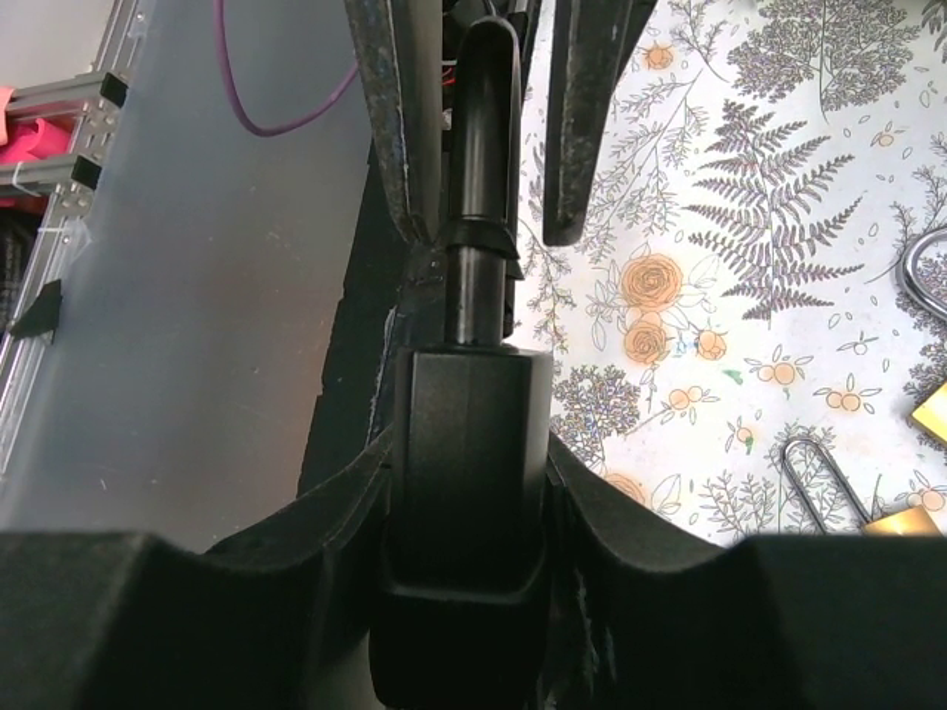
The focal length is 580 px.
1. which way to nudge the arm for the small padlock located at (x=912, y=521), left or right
Right.
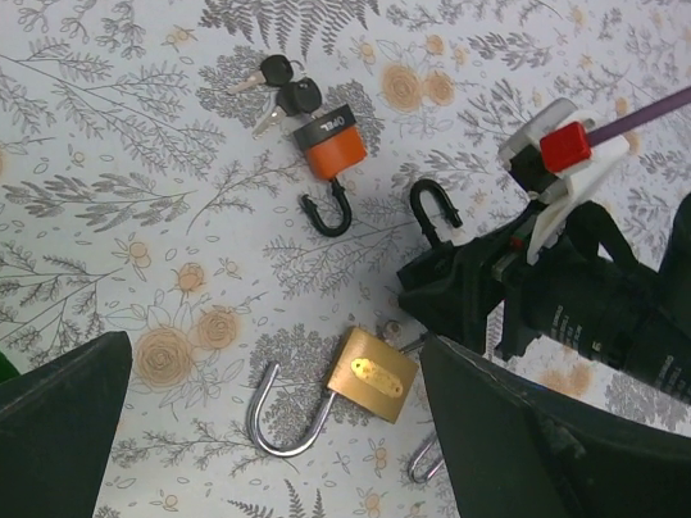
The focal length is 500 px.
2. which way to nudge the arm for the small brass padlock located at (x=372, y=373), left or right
Right.
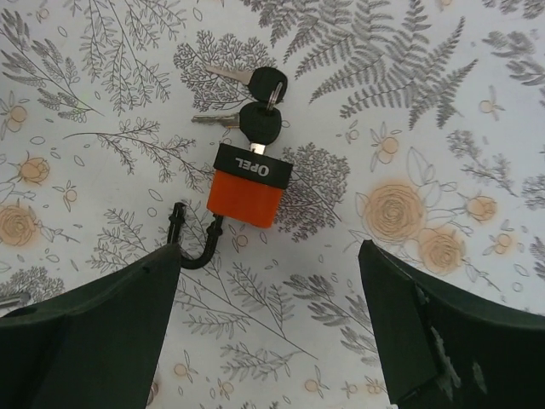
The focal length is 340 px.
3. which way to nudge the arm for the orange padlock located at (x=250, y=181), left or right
Left.
